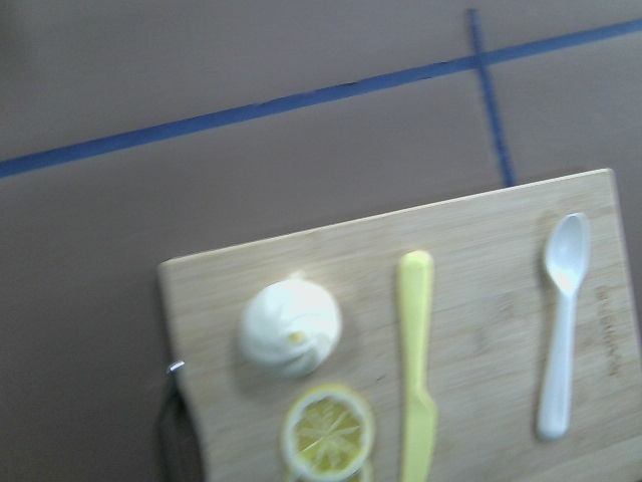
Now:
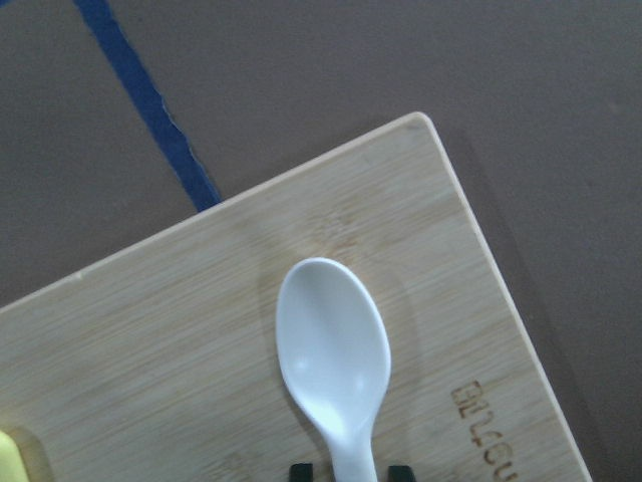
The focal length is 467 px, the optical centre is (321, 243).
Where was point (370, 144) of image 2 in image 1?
[589, 176]
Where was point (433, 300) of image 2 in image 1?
[598, 247]
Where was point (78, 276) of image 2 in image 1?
[467, 198]
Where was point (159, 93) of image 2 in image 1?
[500, 130]
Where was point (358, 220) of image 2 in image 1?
[578, 206]
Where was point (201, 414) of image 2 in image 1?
[501, 271]
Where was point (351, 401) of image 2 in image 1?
[564, 279]
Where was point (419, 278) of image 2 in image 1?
[595, 236]
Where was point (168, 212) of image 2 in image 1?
[491, 182]
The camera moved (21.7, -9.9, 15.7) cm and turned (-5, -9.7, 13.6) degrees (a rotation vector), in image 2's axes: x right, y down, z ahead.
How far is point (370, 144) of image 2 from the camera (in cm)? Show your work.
Match in image 1: (589, 176)
Lens distortion: small
Without the rotation = (589, 176) rotated by (5, 9.7, -13.6) degrees = (681, 42)
Shift in x = 681 - 370 = 311 px
Pixels from centre = 681 - 321 = 360 px
Depth = (focal length * move right - pixels from centre * move ahead) / shift = (467 * 21.7 - 360 * 15.7) / 311 = (10133.9 - 5652) / 311 = 4481.9 / 311 = 14.4 cm
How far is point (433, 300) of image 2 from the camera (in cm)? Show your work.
Match in image 1: (598, 247)
Lens distortion: small
Without the rotation = (598, 247) rotated by (5, 9.7, -13.6) degrees = (708, 120)
Shift in x = 708 - 433 = 275 px
Pixels from centre = 708 - 321 = 387 px
Depth = (focal length * move right - pixels from centre * move ahead) / shift = (467 * 21.7 - 387 * 15.7) / 275 = (10133.9 - 6075.9) / 275 = 4058 / 275 = 14.8 cm
